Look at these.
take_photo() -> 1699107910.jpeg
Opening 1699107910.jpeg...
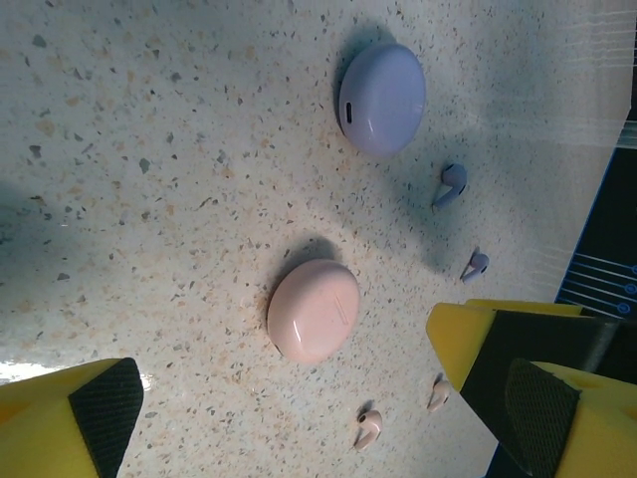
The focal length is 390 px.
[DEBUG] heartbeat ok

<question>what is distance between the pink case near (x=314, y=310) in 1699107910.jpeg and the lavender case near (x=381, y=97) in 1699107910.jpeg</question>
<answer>9.4 centimetres</answer>
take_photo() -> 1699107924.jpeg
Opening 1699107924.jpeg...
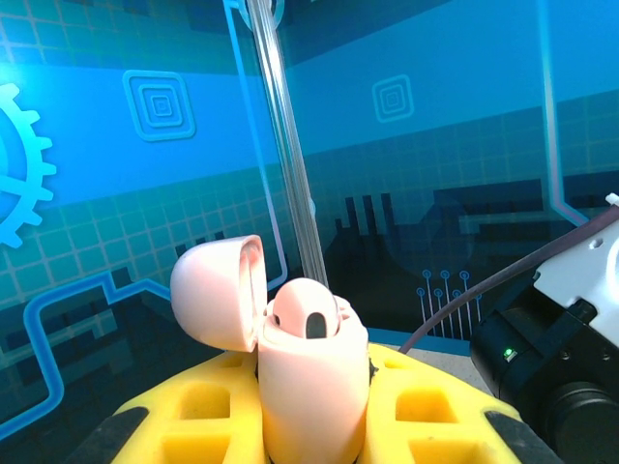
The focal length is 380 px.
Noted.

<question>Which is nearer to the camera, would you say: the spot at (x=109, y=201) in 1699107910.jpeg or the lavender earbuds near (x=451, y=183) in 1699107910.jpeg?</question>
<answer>The spot at (x=109, y=201) in 1699107910.jpeg</answer>
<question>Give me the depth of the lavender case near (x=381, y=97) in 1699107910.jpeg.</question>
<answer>16.0 centimetres</answer>
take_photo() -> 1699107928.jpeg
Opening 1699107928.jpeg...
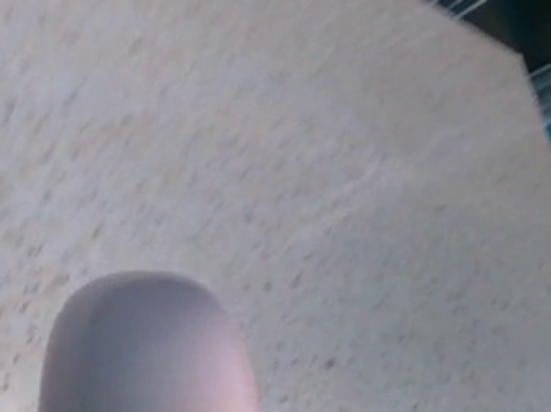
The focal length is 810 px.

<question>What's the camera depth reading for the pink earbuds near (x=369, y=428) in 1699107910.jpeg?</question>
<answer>26.3 centimetres</answer>
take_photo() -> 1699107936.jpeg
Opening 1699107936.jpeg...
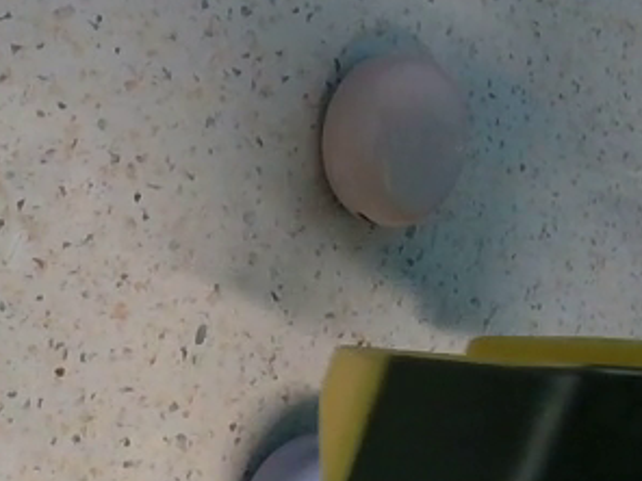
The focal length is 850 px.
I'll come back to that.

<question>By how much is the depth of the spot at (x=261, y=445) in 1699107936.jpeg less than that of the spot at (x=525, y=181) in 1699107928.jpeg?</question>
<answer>40.9 centimetres</answer>
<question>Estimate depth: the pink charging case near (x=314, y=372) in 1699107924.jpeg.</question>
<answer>5.9 centimetres</answer>
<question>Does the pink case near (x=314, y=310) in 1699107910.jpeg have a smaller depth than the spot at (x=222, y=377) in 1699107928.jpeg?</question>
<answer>No</answer>
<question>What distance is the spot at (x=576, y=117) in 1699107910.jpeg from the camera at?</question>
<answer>46.0 centimetres</answer>
